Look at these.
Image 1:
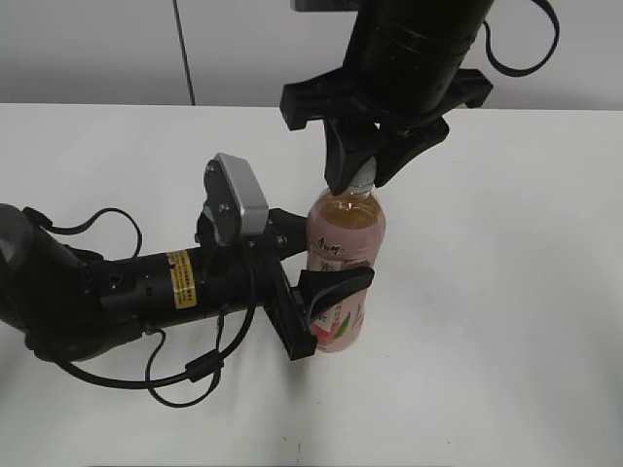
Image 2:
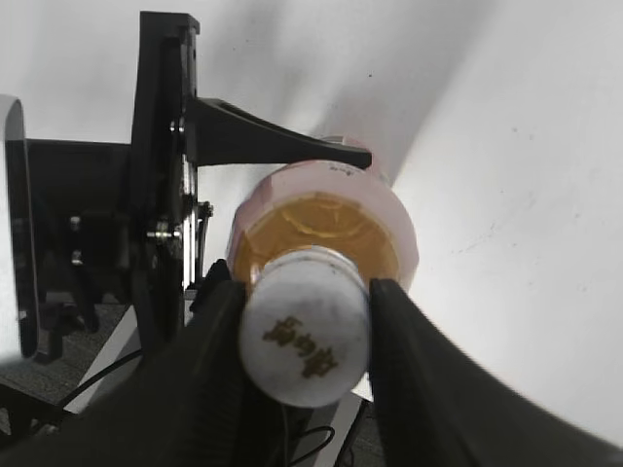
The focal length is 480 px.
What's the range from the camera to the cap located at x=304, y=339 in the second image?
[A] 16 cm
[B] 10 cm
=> [B] 10 cm
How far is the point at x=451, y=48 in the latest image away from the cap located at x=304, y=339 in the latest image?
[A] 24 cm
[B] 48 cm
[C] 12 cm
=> [A] 24 cm
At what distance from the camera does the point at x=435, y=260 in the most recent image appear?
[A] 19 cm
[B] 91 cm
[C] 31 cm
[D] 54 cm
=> [C] 31 cm
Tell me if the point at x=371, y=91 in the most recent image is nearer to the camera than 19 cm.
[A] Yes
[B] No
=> [B] No
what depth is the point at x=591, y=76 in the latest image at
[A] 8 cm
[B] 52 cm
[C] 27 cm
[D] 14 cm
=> [C] 27 cm
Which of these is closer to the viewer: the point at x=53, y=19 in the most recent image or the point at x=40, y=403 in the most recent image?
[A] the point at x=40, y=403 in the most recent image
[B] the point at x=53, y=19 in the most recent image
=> [B] the point at x=53, y=19 in the most recent image
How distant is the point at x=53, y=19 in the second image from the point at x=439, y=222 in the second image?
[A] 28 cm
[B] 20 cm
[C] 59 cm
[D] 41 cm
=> [A] 28 cm
